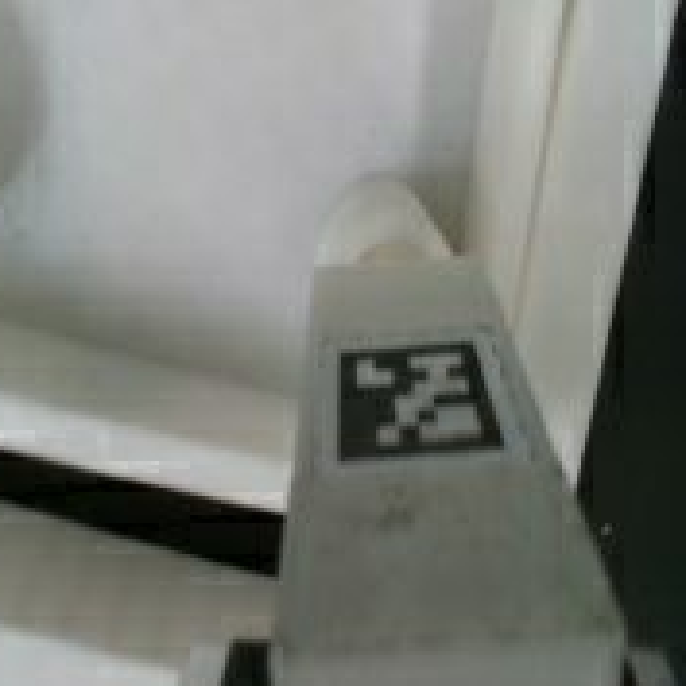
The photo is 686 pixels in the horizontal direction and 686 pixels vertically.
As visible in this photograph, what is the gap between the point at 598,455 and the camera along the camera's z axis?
17.0 cm

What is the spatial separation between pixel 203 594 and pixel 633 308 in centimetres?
12.1

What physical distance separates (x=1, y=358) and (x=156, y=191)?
0.129 feet

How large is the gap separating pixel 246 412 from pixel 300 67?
0.05m

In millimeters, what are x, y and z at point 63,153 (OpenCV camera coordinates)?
(-64, -25, 147)

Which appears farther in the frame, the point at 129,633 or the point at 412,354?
the point at 129,633

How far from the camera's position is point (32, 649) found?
0.455 ft

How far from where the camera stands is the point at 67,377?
0.14 meters

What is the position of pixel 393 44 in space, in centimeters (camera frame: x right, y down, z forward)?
(1.2, -4.0, 14.7)

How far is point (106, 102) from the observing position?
146 millimetres

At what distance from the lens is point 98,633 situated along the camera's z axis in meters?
0.14

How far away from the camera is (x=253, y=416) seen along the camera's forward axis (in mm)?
148

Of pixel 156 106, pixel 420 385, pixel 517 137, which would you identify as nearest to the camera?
pixel 420 385

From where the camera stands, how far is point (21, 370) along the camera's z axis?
14.0 cm

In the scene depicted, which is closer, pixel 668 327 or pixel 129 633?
pixel 129 633

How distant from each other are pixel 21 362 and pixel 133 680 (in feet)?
0.15

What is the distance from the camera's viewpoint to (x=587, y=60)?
0.406ft

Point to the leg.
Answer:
(381, 215)
